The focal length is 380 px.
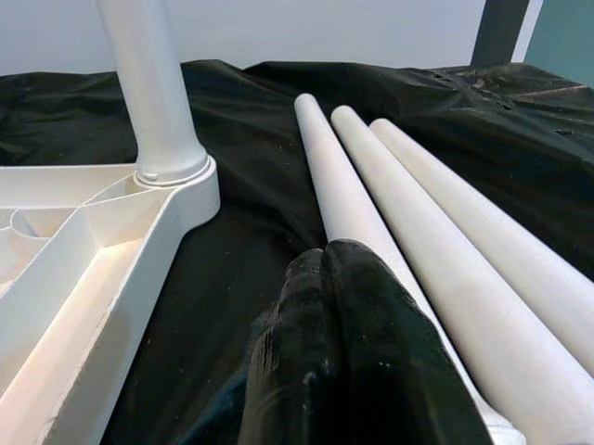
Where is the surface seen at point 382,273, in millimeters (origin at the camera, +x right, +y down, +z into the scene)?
(16, 11, 71)

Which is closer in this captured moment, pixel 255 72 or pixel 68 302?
pixel 68 302

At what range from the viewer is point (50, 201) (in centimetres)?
27.1

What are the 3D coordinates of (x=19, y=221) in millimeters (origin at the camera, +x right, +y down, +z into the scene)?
(-178, 2, 239)

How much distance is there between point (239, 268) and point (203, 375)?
0.242 feet

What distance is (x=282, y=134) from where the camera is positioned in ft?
1.22

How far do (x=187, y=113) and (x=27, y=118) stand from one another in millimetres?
276

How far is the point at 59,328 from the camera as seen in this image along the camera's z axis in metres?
0.20

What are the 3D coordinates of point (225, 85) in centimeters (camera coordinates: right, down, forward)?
(-8.9, -16.4, 46.4)

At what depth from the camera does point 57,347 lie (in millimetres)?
186

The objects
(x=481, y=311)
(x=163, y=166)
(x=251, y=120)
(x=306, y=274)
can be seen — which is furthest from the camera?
(x=251, y=120)

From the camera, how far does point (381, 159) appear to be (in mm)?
281

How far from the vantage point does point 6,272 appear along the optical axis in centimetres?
22.3

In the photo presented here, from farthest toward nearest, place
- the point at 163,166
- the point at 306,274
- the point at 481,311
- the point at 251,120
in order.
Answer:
1. the point at 251,120
2. the point at 163,166
3. the point at 481,311
4. the point at 306,274

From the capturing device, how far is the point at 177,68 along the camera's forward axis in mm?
226

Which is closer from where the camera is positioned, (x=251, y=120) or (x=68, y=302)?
(x=68, y=302)

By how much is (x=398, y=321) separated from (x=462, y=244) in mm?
159

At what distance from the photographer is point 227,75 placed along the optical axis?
47.5cm

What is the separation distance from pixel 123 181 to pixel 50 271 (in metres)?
0.08

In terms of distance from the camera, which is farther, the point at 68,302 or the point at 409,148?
the point at 409,148

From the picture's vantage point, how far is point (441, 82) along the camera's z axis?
0.45 metres

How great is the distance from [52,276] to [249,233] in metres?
0.12

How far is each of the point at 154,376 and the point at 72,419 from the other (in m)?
0.04
